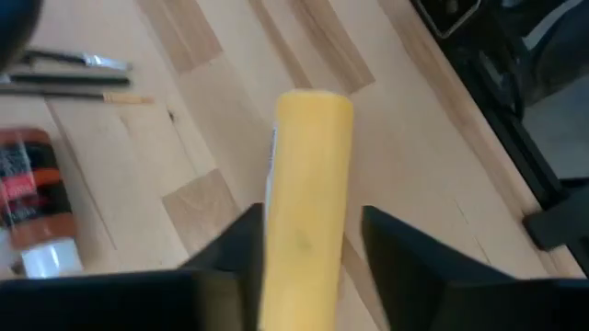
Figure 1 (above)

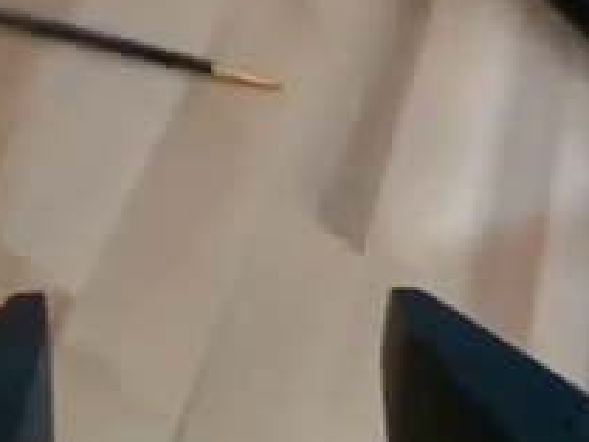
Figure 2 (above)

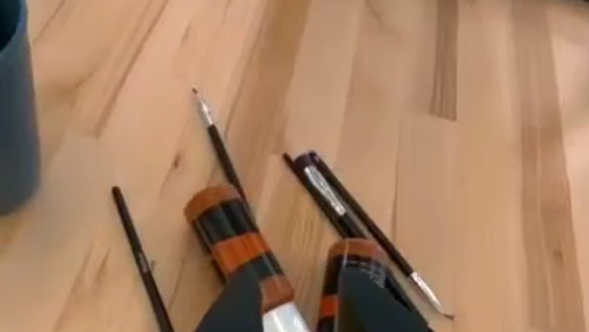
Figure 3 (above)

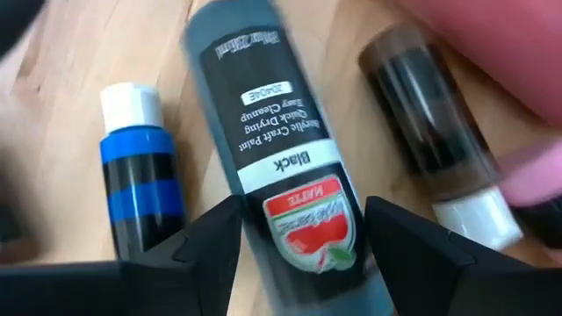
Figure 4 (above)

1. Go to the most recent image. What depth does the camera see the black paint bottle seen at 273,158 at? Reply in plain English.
Roughly 0.097 meters from the viewpoint.
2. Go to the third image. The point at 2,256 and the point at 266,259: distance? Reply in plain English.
Approximately 0.147 meters.
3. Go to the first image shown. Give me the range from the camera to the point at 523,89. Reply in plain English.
Estimated at 0.202 meters.
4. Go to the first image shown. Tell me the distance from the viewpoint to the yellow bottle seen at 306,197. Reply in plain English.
Approximately 0.163 meters.
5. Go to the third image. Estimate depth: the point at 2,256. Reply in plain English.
0.266 meters, roughly.
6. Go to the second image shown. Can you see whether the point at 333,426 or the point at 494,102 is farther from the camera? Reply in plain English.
It's the point at 494,102.
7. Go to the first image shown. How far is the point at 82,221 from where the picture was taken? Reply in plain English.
0.209 meters.
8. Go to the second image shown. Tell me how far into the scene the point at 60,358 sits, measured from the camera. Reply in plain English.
0.233 meters from the camera.
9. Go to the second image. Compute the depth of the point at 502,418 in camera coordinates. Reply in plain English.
Looks like 0.079 meters.
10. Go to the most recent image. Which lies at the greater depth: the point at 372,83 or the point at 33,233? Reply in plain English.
I'd go with the point at 33,233.
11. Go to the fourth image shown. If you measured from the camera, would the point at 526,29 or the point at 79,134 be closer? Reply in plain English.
The point at 526,29 is nearer.
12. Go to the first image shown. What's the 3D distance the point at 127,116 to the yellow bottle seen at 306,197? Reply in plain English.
0.149 meters
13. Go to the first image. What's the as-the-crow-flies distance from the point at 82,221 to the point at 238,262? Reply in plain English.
0.201 meters or so.
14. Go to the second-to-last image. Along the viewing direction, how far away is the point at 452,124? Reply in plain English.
Roughly 0.410 meters.
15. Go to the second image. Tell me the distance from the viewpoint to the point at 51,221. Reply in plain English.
The depth is 0.244 meters.
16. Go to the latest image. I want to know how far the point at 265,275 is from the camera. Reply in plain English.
Estimated at 0.102 meters.
